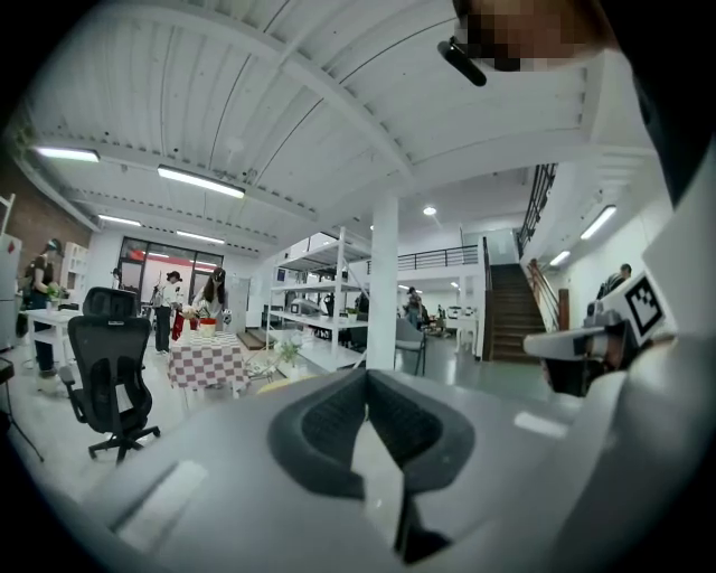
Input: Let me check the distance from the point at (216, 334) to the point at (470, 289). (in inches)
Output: 295.6 in
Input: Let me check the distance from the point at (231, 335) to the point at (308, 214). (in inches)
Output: 90.4 in
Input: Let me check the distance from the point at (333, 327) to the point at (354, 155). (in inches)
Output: 75.3 in
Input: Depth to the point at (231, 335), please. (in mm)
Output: 1654 mm
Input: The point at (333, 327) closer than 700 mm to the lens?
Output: No
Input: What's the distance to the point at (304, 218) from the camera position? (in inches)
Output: 110.3 in
